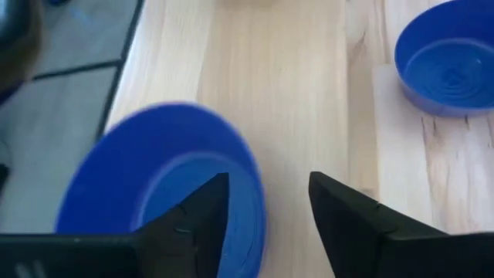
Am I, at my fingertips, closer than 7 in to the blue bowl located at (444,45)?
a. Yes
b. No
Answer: b. No
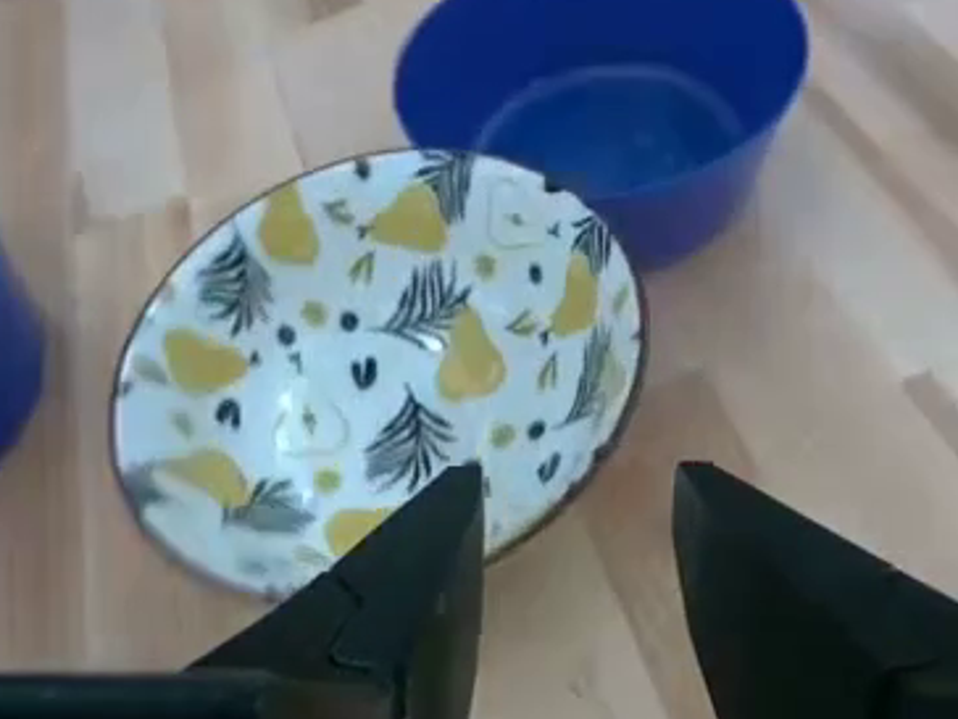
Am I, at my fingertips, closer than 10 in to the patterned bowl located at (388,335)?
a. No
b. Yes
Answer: b. Yes
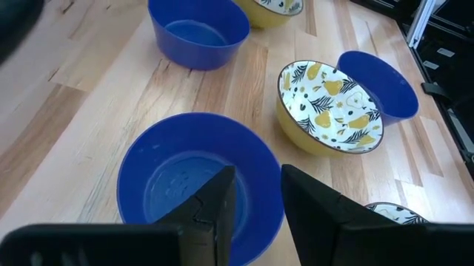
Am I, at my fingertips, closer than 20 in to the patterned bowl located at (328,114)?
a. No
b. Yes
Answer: b. Yes
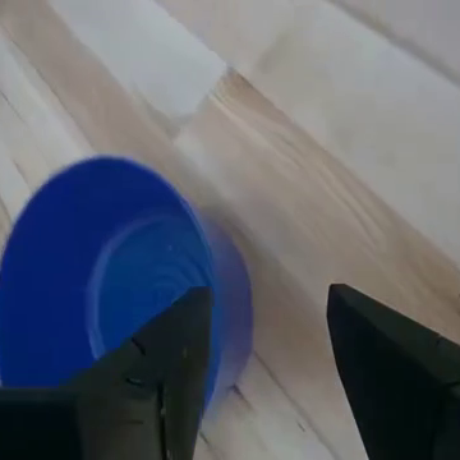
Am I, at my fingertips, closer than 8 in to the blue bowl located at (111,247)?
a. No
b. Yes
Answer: b. Yes
